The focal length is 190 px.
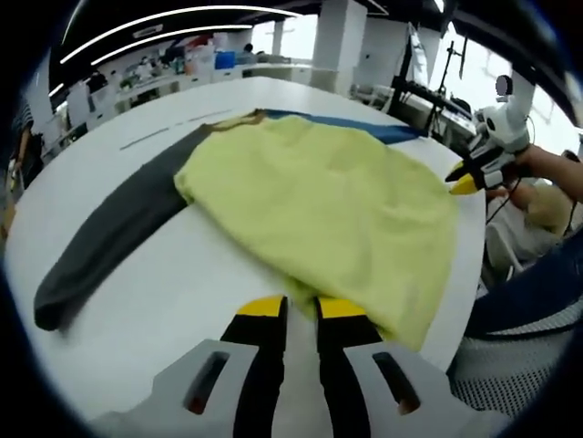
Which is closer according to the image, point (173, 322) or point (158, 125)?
point (173, 322)

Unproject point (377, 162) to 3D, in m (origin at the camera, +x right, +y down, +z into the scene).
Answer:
(0.106, -0.071, 0.243)

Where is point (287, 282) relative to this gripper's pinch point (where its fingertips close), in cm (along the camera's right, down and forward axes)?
(-0.6, -0.2, 1.0)

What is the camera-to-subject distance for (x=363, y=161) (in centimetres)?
24.9

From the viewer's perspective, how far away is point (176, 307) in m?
0.107

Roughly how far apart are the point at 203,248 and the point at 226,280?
1.43 inches

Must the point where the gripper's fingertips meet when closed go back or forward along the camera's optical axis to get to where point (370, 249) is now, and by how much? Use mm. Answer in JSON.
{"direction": "forward", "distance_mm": 35}

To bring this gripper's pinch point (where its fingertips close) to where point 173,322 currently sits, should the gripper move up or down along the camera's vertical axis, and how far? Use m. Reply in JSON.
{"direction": "down", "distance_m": 0.025}

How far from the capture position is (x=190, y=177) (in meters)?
0.190

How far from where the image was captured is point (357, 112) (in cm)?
48.2

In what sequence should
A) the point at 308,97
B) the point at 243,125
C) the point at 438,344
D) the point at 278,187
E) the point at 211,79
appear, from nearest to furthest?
the point at 438,344 → the point at 278,187 → the point at 243,125 → the point at 308,97 → the point at 211,79

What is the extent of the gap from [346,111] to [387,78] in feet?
14.027

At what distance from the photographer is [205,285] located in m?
0.124

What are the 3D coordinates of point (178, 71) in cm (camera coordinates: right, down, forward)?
(-298.2, -353.4, 307.3)

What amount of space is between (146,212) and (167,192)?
0.035 meters

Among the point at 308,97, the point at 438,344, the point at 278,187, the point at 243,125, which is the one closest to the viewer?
the point at 438,344

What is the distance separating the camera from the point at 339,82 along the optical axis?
10.355 feet

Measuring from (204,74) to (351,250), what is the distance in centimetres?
241.8

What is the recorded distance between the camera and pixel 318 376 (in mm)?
89

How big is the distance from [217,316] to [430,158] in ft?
1.480

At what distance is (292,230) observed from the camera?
157 mm

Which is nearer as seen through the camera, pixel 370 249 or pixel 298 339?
pixel 298 339

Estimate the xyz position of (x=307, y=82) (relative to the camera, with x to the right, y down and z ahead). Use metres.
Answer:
(0.125, -2.125, 2.592)

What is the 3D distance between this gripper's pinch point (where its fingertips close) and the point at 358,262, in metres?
0.052

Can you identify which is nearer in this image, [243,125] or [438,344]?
[438,344]

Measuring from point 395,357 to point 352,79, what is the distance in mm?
4534

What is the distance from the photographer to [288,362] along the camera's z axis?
95mm
